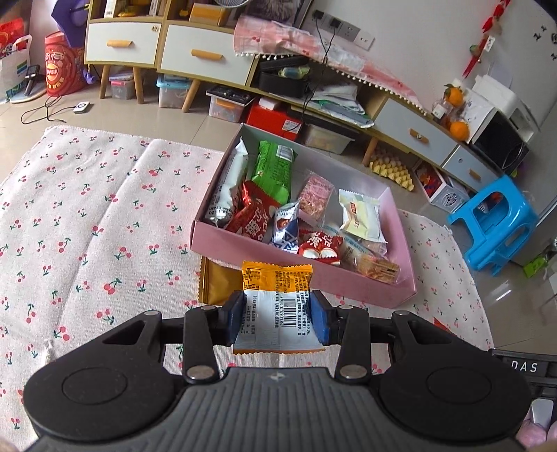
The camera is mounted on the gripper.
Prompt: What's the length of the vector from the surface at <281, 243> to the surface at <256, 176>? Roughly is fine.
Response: about 86 mm

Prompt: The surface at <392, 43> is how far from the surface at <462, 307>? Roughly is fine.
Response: about 1209 mm

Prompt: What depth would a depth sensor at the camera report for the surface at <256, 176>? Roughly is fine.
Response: about 285 mm

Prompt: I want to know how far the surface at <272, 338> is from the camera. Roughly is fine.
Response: about 128 mm

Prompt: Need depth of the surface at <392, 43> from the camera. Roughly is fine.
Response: about 893 mm

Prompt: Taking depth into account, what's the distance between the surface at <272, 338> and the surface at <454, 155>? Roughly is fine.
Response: about 1372 mm

